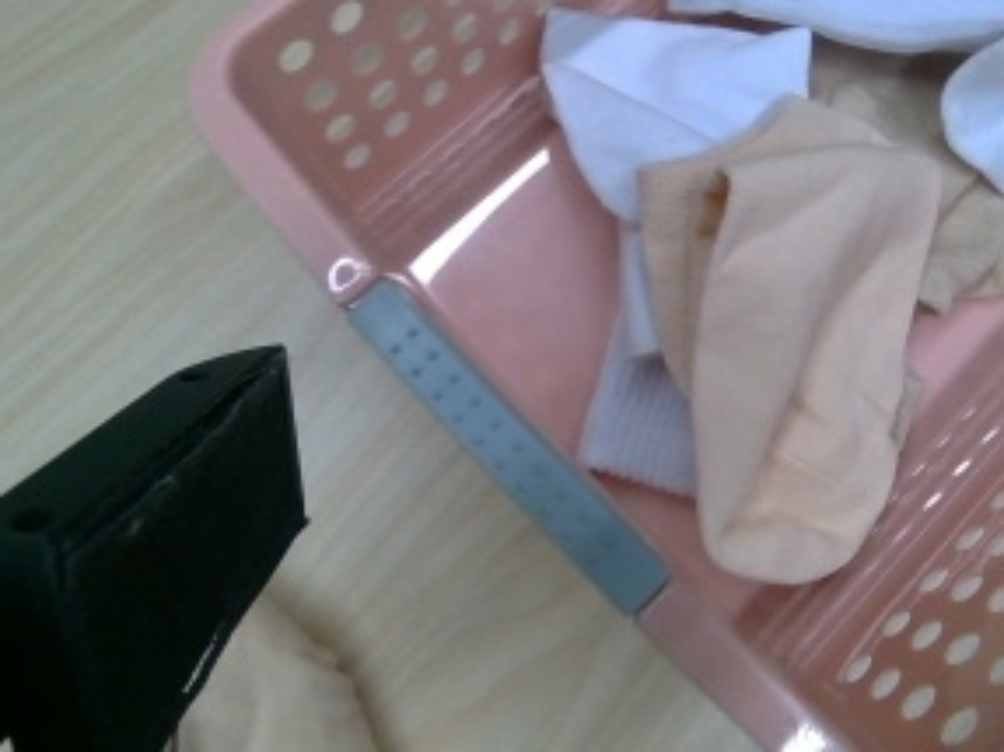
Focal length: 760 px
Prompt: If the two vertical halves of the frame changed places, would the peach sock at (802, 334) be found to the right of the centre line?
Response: no

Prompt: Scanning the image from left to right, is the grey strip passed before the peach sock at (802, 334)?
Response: yes

